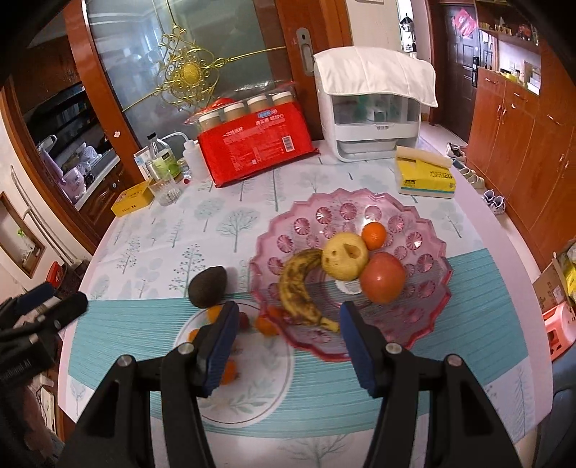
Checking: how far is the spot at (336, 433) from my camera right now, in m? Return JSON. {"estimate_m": 0.196}
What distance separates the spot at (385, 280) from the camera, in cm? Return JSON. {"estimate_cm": 25.6}
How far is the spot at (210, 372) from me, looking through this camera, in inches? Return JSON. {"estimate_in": 2.6}
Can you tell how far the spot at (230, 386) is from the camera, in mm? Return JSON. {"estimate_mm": 258}
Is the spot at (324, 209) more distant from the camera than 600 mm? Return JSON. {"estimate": false}
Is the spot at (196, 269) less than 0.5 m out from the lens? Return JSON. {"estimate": true}
